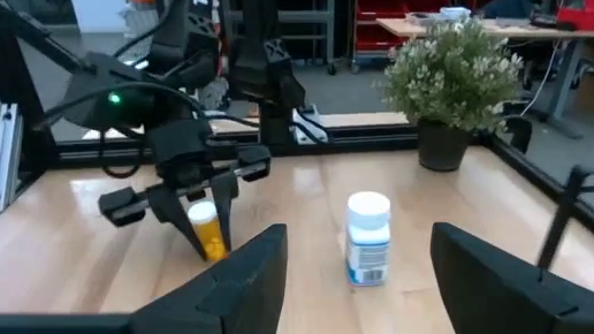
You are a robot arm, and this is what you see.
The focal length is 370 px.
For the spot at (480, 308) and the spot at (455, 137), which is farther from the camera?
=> spot at (455, 137)
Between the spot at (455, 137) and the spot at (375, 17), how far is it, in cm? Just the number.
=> 425.5
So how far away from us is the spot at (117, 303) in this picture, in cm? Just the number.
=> 35.6
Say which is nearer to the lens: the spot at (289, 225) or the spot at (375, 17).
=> spot at (289, 225)
